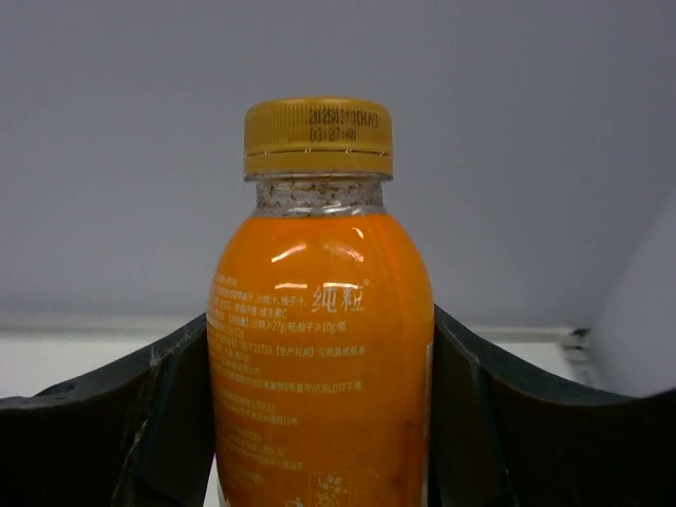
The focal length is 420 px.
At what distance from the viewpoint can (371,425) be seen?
0.092 meters

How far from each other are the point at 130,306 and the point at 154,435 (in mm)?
695

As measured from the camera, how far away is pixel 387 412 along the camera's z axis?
0.094 metres

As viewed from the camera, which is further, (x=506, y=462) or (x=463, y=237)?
(x=463, y=237)

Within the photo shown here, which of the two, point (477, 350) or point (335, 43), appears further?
point (335, 43)

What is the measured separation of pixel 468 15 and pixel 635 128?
0.215 m

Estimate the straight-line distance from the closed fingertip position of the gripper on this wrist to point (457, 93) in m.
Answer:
0.365

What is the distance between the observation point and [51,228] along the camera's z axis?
2.134 ft

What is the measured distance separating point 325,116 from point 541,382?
7.0cm

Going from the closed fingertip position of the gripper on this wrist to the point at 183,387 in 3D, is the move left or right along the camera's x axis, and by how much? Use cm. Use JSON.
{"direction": "left", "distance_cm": 3.2}

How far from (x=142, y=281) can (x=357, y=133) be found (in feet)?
2.289

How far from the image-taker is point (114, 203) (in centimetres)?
59.8

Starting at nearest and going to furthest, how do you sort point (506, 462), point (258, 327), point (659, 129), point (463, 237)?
point (506, 462) → point (258, 327) → point (659, 129) → point (463, 237)

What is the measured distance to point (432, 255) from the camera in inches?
22.92

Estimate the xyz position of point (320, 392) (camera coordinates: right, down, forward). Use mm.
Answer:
(-4, 29, 88)

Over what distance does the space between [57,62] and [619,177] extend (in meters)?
0.653

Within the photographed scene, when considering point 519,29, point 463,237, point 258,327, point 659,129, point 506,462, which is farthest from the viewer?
point 463,237

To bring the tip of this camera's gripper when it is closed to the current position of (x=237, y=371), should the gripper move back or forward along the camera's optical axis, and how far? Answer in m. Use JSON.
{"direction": "back", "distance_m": 0.055}

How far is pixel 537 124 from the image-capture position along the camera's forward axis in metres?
0.443

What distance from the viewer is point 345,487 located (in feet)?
0.307

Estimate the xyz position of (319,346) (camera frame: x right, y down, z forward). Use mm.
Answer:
(-4, 19, 87)

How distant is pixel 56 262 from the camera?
697 millimetres

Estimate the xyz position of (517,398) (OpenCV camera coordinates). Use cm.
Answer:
(2.8, 2.3, 6.6)

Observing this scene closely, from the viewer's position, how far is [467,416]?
0.291 feet

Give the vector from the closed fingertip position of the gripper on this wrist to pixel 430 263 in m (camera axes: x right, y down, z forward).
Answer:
(0.133, -0.009, 0.444)

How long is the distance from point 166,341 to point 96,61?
1.597 ft
